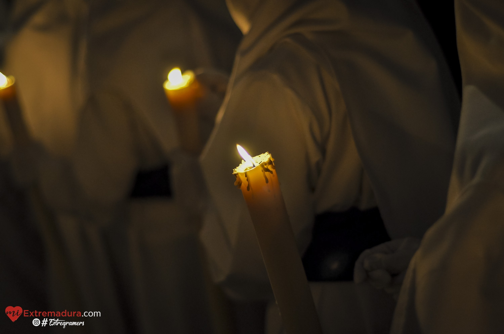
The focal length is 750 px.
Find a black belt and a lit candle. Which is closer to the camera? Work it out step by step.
Black belt: at (341, 243), depth ≈ 110.6 cm
Lit candle: at (185, 106), depth ≈ 126.2 cm
Compare the depths: 110.6 < 126.2
Closer: black belt
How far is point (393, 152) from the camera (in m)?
1.115
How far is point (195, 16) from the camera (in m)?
1.536
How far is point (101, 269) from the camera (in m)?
1.713
